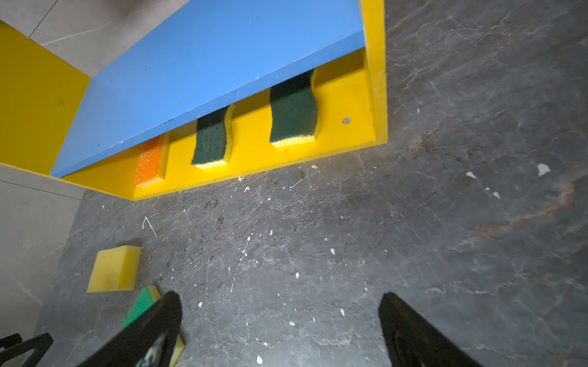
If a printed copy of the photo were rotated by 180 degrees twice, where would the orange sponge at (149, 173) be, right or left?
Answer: left
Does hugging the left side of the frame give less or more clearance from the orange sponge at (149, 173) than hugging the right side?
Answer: less
